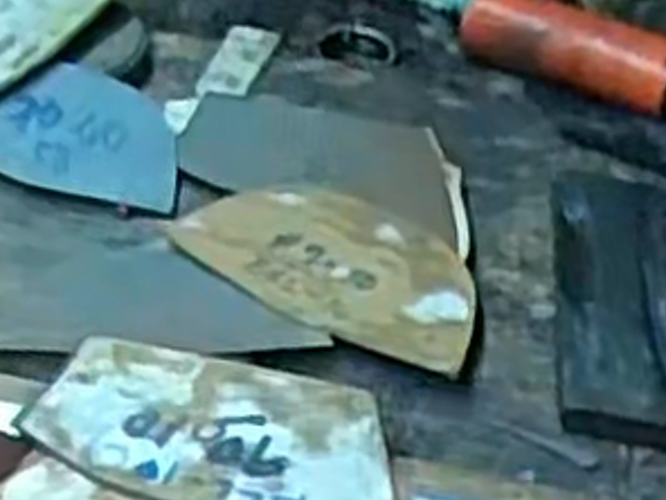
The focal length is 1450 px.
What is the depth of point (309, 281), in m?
0.622
